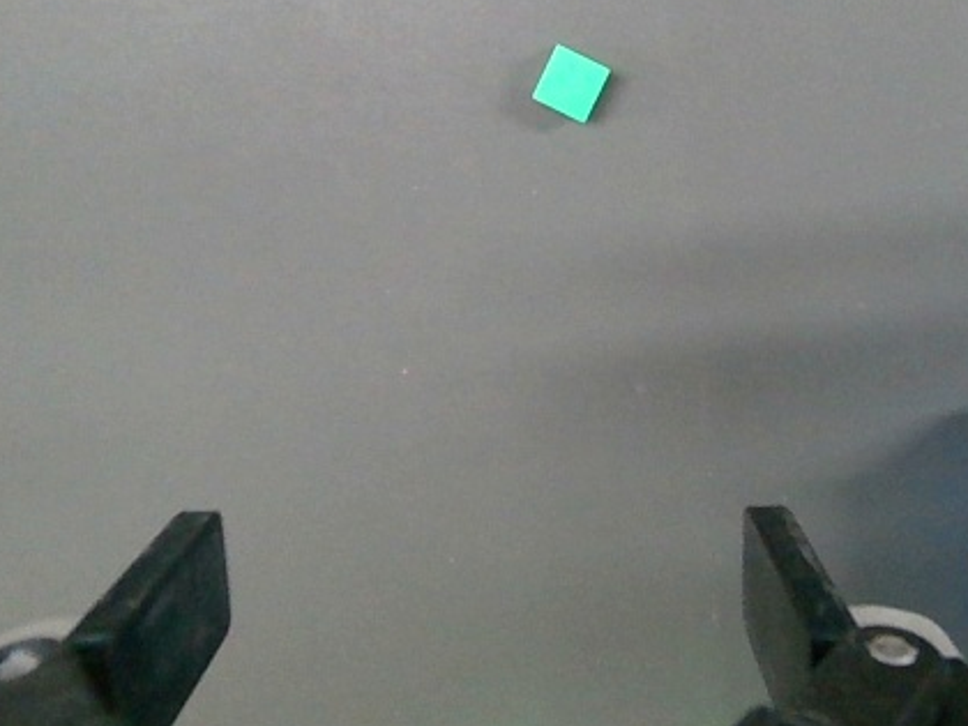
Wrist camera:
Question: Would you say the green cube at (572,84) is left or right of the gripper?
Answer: Pretty sure it's right.

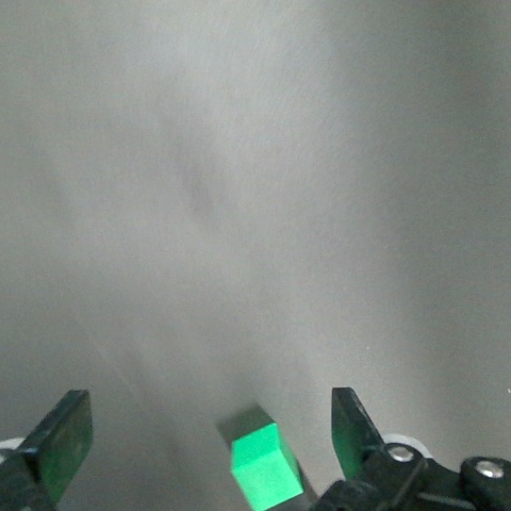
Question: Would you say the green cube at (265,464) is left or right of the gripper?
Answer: Pretty sure it's right.

